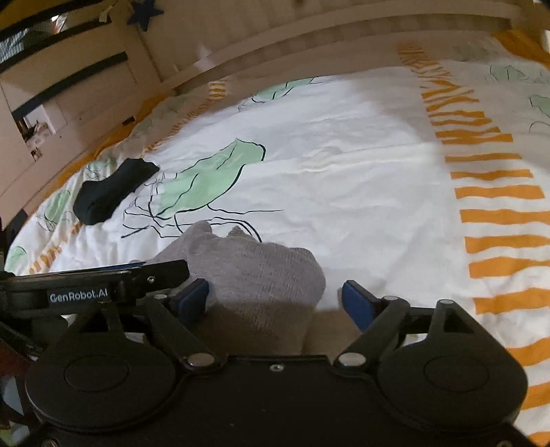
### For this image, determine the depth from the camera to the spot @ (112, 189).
Estimated at 51.5 cm.

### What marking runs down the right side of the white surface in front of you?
A column of uneven orange stripes runs down it.

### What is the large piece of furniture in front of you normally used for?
Sleeping or resting

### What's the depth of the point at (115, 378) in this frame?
Its depth is about 4.3 cm.

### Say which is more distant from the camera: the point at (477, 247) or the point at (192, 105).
The point at (192, 105) is farther.

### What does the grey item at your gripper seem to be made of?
Soft fabric

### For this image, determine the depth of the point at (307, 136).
The point at (307, 136) sits about 39.2 cm away.

